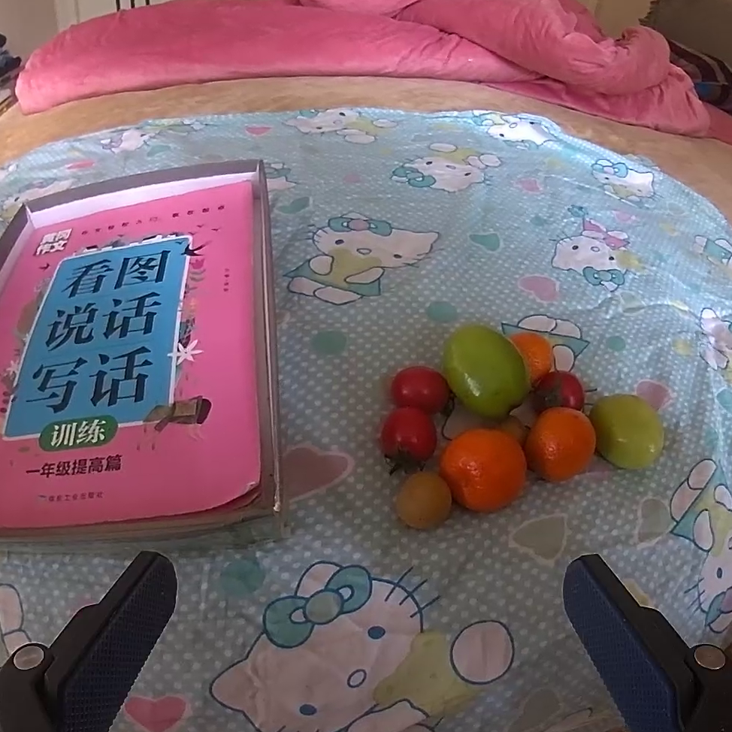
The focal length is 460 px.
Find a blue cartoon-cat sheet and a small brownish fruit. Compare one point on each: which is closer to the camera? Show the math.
Blue cartoon-cat sheet: at (459, 248), depth ≈ 33.7 cm
Small brownish fruit: at (423, 500), depth ≈ 21.4 cm
Compare the depths: 21.4 < 33.7
Answer: small brownish fruit
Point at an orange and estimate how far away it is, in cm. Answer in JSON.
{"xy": [561, 443], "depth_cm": 22.5}
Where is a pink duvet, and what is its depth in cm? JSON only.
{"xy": [459, 30], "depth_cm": 57.7}
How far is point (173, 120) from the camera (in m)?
0.432
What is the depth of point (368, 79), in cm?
56.7
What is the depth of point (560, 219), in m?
0.388
